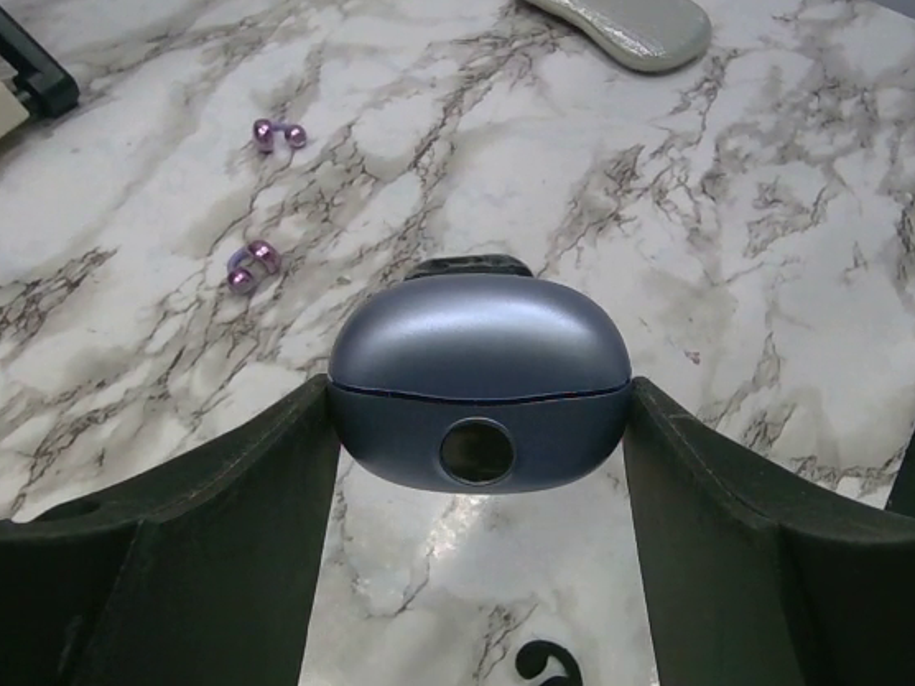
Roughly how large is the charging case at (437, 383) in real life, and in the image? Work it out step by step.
True size ≈ 6.0 cm
Opposite edges: (329, 383), (629, 383)
Size in the image = 629 − 329 = 300 px
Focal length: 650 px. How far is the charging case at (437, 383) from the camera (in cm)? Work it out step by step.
Depth = focal length × true size ÷ size in the image = 650 × 6.0 ÷ 300 = 13.0 cm
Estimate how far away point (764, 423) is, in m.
0.311
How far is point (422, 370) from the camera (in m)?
0.123
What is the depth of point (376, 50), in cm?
43.7
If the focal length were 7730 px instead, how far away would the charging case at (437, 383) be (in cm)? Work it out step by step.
Depth = focal length × true size ÷ size in the image = 7730 × 6.0 ÷ 300 = 154.6 cm
